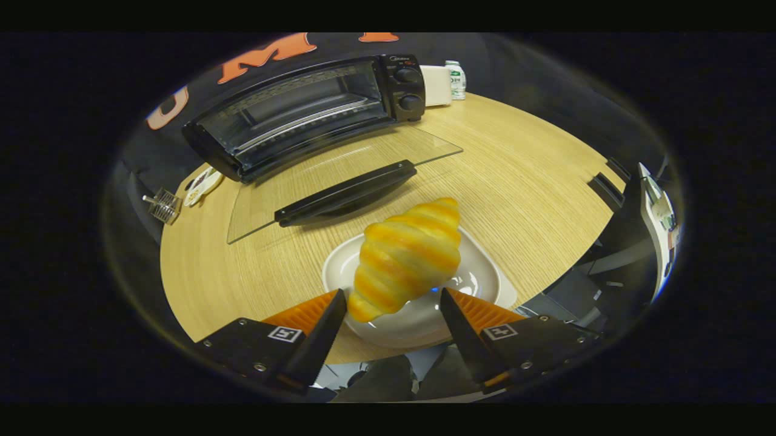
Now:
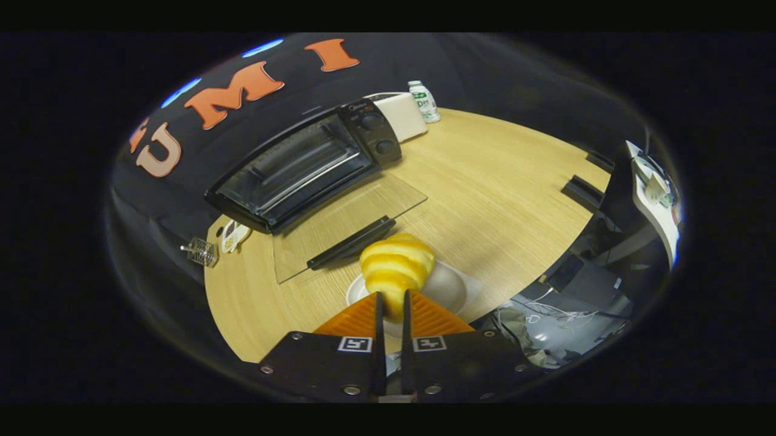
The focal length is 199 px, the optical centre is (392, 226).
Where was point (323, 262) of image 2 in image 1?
[297, 215]
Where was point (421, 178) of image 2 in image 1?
[441, 139]
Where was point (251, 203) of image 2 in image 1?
[230, 142]
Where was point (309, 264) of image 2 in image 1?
[277, 215]
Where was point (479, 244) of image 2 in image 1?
[513, 219]
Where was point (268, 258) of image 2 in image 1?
[228, 211]
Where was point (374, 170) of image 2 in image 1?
[388, 124]
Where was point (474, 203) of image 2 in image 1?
[504, 174]
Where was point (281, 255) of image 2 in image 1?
[245, 208]
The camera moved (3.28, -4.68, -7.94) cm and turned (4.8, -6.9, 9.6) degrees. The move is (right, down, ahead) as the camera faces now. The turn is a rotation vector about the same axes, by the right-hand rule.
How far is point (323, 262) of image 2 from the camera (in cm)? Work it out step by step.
Match in image 1: (297, 215)
Lens distortion: too large to triangulate
Depth ≈ 28.2 cm
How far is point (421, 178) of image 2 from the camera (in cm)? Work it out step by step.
Match in image 1: (441, 139)
Lens distortion: too large to triangulate
Depth ≈ 37.0 cm
